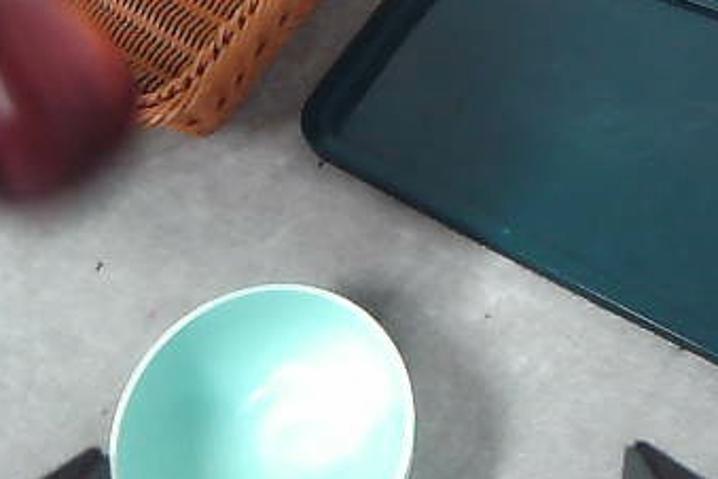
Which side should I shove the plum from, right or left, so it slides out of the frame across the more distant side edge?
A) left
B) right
A
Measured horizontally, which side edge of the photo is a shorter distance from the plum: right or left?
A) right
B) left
B
